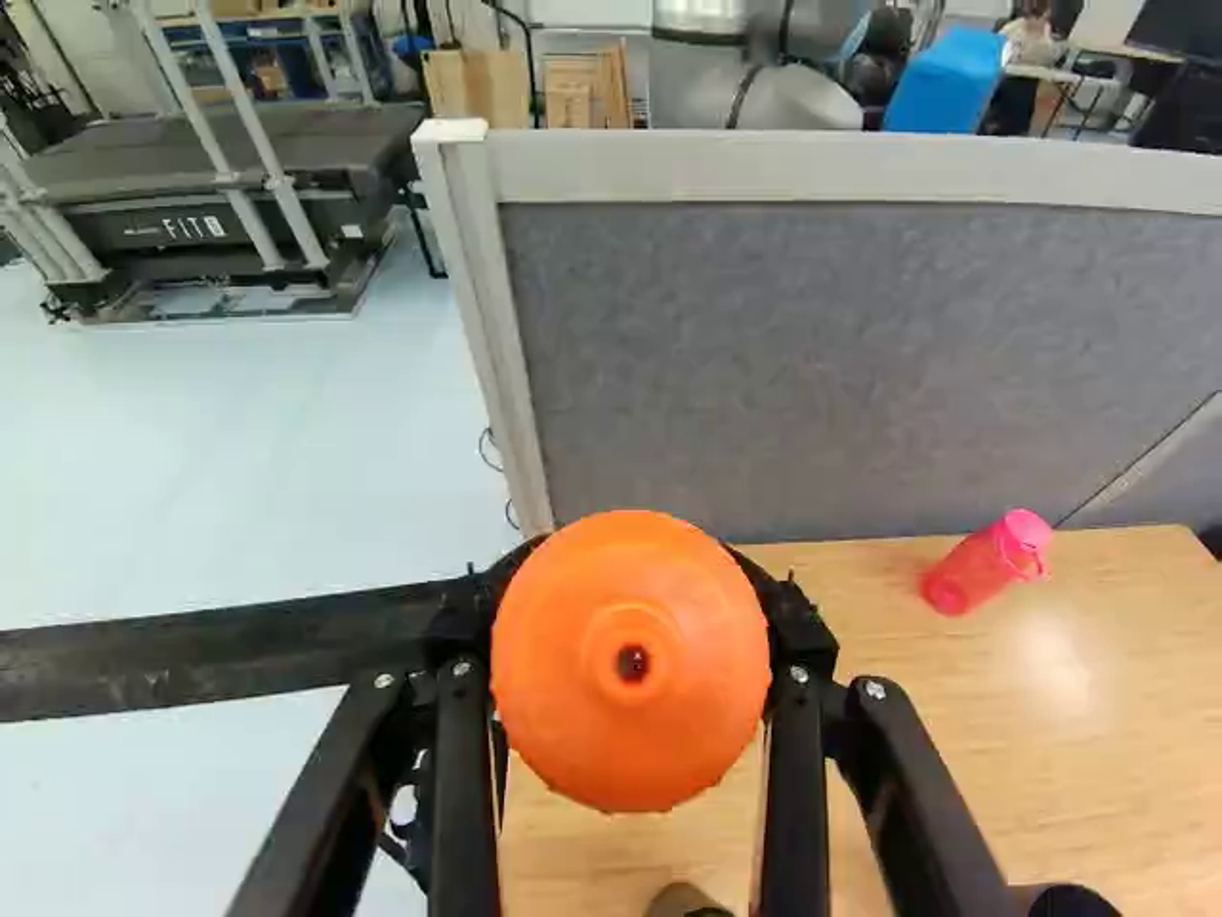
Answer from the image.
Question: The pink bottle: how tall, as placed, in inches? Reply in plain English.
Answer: It's 6.6 in tall.

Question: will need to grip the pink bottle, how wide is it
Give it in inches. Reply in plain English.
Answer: Just about 2.5 in.

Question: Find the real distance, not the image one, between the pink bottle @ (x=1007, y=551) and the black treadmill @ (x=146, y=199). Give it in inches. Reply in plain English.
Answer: Estimated: 117.7 in.

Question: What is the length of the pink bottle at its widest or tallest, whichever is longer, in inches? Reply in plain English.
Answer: Probably 6.4 in.

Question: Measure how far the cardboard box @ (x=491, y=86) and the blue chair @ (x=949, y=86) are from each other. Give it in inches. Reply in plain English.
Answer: Best guess: 119.2 in.

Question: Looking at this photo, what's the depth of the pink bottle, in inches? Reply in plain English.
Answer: The camera is 19.4 in from the pink bottle.

